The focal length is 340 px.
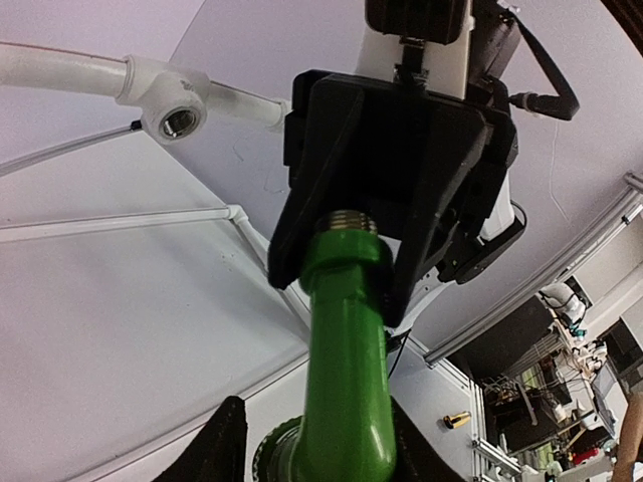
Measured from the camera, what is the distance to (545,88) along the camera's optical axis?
54.7cm

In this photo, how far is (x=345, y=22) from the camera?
2.025 feet

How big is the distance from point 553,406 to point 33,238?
11.119ft

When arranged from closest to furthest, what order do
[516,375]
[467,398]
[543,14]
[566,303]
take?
[543,14] < [467,398] < [566,303] < [516,375]

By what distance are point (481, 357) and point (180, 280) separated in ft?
5.077

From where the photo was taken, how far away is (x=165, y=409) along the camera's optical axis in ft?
1.336

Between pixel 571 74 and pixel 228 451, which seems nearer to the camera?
pixel 228 451

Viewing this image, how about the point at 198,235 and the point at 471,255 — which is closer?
the point at 471,255

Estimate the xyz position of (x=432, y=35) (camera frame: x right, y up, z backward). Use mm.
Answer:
(43, 71, -103)

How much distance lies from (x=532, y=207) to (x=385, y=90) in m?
0.711

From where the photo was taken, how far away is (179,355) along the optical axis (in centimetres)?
48.3

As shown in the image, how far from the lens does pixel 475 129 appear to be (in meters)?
0.111

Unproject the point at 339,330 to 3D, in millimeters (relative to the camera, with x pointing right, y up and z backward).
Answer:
(6, -22, -78)

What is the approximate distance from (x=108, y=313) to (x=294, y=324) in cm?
37.7

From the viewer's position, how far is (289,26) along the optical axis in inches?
25.60

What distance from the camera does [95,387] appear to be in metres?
0.361

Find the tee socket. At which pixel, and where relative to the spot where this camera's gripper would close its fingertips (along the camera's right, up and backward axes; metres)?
(178, 121), offset (-0.083, 0.122, -0.098)

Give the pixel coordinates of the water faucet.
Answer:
[347, 363]

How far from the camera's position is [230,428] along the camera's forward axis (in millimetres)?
75
